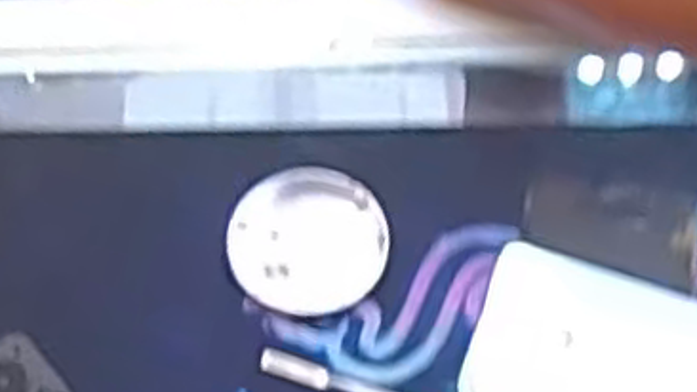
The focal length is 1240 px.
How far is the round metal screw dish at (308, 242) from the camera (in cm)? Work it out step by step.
Edge pixels: (225, 241), (391, 241)
Real size: about 6.9 cm
Size in the image = 391 - 225 = 166 px
Distance = focal length * real size / size in the image = 1240 * 6.9 / 166 = 51.5 cm
